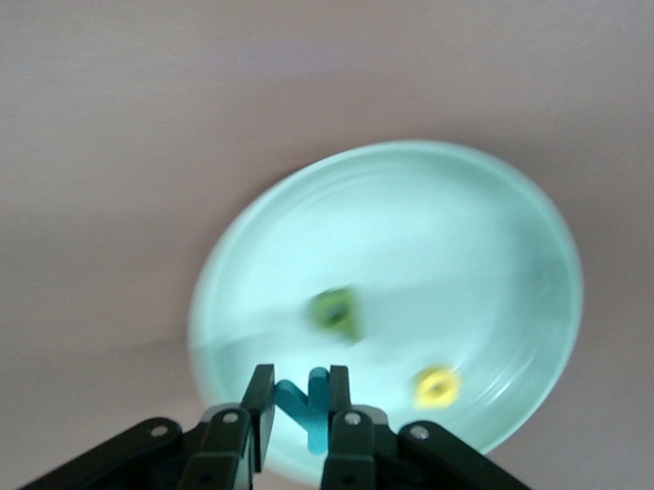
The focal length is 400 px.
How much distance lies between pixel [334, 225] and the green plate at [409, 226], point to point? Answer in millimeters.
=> 40 millimeters
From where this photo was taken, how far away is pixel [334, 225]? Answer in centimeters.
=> 20.4 centimeters
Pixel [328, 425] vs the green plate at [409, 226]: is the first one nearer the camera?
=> yes
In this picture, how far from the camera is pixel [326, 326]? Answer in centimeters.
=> 22.0 centimeters
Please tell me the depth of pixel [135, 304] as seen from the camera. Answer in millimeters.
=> 214 millimeters
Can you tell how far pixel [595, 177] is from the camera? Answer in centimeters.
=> 21.5 centimeters
